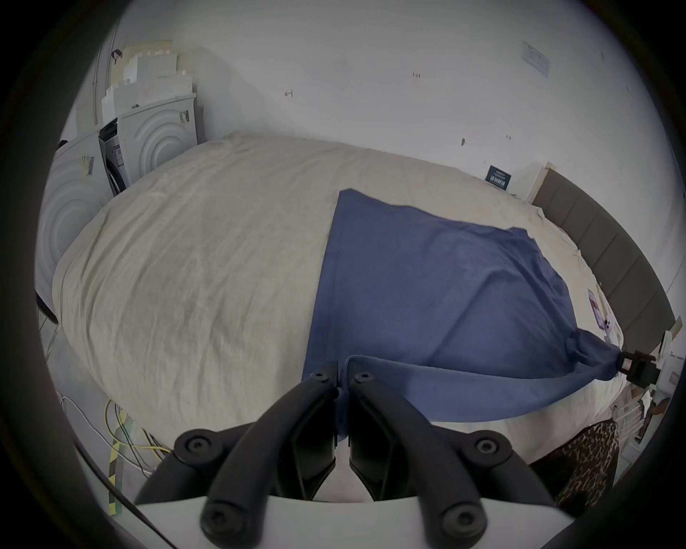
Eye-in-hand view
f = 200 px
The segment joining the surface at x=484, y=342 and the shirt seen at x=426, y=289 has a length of 11.4cm.
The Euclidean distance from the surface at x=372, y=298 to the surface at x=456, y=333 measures 12.1cm.
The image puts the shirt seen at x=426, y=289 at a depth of 27.5cm.
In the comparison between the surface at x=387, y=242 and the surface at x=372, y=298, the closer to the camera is the surface at x=372, y=298.
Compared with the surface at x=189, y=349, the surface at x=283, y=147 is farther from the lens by 53.3cm.
